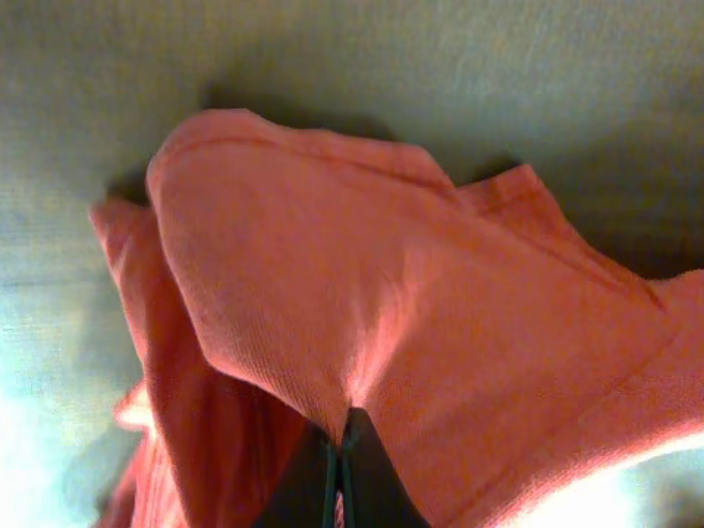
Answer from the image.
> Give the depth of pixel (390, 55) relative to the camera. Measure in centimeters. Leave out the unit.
19.9
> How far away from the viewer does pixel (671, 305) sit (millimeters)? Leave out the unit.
278
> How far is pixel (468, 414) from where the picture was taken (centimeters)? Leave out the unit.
23.7
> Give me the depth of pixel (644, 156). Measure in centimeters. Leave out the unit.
25.8
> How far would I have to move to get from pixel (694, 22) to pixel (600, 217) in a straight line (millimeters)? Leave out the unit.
102
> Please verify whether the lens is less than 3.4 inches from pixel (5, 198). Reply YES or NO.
NO
